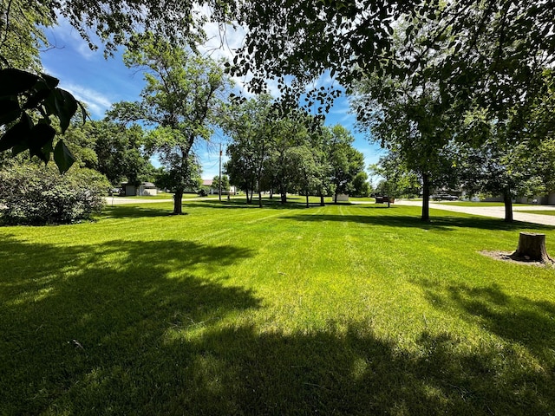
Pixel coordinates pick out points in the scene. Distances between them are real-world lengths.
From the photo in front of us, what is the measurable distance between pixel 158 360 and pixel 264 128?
437 cm

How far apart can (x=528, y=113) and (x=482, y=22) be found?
76.8 inches

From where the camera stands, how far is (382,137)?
4629mm

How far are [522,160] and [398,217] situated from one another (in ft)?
39.3

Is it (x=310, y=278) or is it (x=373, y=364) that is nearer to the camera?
(x=373, y=364)

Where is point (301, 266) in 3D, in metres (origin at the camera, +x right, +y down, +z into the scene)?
(0.55, 1.34, 5.54)

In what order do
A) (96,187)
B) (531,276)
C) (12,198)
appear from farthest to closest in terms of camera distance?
(96,187), (12,198), (531,276)

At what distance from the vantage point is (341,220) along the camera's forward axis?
15062 mm

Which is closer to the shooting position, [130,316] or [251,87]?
[130,316]

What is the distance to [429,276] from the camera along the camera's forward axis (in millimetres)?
5102

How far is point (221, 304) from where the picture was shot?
12.1 ft

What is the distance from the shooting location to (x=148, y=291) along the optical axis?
409 centimetres

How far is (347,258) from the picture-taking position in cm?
627

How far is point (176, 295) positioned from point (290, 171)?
80.7ft

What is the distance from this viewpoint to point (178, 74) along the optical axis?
15383 mm

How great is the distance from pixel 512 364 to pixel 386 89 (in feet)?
12.3

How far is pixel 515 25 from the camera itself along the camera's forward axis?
11.7 feet

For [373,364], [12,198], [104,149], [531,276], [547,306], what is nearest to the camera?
[373,364]

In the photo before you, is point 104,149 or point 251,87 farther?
point 104,149

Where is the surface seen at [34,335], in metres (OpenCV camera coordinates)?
(-2.83, 1.49, 2.82)

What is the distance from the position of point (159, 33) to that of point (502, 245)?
12053 mm

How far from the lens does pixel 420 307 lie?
3.74m

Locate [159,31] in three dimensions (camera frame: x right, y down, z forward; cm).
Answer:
(-278, -415, 569)
